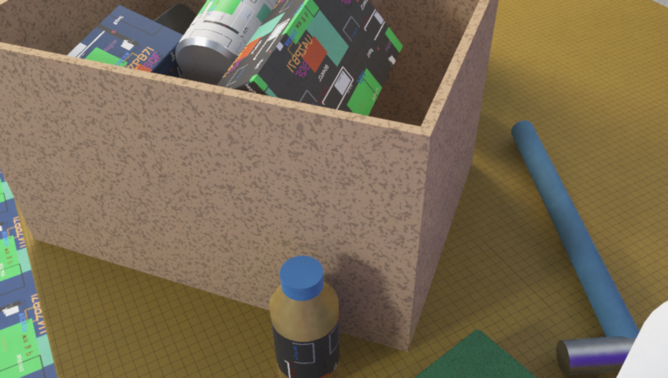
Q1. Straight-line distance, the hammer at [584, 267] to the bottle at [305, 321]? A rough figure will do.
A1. About 267 millimeters

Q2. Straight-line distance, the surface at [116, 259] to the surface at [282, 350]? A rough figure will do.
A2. About 214 millimeters

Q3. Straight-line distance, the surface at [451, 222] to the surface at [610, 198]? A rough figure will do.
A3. About 171 millimeters

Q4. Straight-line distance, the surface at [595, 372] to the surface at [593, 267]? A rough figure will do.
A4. About 98 millimeters

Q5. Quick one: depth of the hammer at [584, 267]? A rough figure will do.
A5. About 555 millimeters

